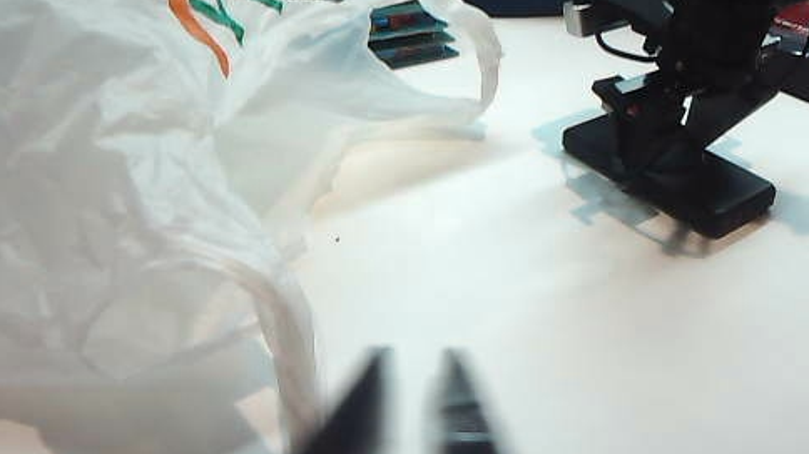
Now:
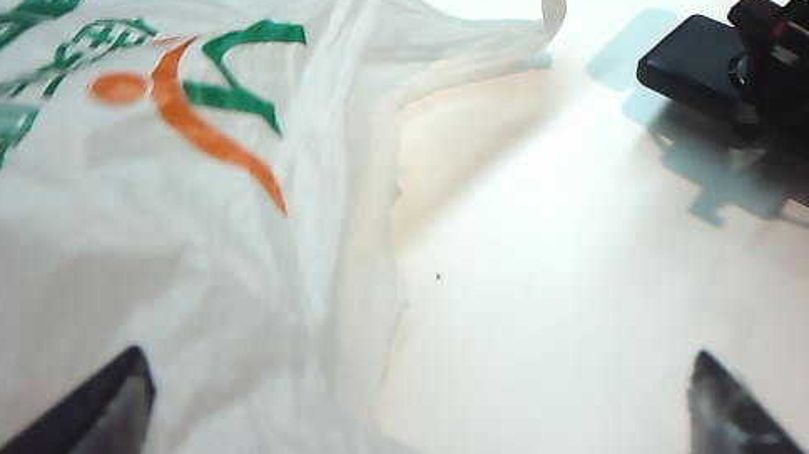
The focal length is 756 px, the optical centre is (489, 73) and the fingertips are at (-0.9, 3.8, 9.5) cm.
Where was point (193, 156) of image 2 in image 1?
[178, 29]
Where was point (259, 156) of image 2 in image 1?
[223, 47]
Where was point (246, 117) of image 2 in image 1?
[223, 27]
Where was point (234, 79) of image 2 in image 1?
[224, 8]
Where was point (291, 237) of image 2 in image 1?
[225, 90]
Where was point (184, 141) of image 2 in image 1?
[177, 21]
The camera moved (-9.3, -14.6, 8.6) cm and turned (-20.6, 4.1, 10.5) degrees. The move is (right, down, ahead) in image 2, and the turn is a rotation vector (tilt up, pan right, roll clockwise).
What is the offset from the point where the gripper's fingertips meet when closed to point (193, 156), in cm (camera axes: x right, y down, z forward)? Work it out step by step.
Same point in image 1: (178, 29)
Lens distortion: small
Corrected for the turn = (178, 29) rotated by (20.6, -4.1, -10.5) degrees = (55, -195)
Disparity in y = -195 - 156 = -351 px
Pixels from centre = -195 - 73 = -268 px
Depth = (focal length × move down - pixels from centre × move ahead) / disparity = (756 × (-14.6) - (-268) × 8.6) / (-351) = (-11037.6 - (-2304.8)) / (-351) = -8732.8 / (-351) = 24.9 cm
Right of the camera = (x - centre x) × depth / focal length = (193 - 489) × 24.9 / 756 = -9.7 cm
Down from the camera = (y - centre y) × depth / focal length = (156 - 73) × 24.9 / 756 = 2.7 cm
Offset = (right, down, depth) - fingertips = (-9.7, 2.7, 24.9) - (-0.9, 3.8, 9.5) = (-8.8, -1.1, 15.4) cm
Would closing now pinch that exact spot? no
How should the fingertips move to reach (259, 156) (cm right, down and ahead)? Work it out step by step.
Same point in image 1: (223, 47)
Lens distortion: small
Corrected for the turn = (223, 47) rotated by (20.6, -4.1, -10.5) degrees = (112, -183)
Disparity in y = -183 - 156 = -339 px
Pixels from centre = -183 - 73 = -256 px
Depth = (focal length × move down - pixels from centre × move ahead) / disparity = (756 × (-14.6) - (-256) × 8.6) / (-339) = (-11037.6 - (-2201.6)) / (-339) = -8836 / (-339) = 26.1 cm
Right of the camera = (x - centre x) × depth / focal length = (259 - 489) × 26.1 / 756 = -7.9 cm
Down from the camera = (y - centre y) × depth / focal length = (156 - 73) × 26.1 / 756 = 2.9 cm
Offset = (right, down, depth) - fingertips = (-7.9, 2.9, 26.1) - (-0.9, 3.8, 9.5) = (-7.0, -0.9, 16.6) cm
Would closing now pinch that exact spot? no
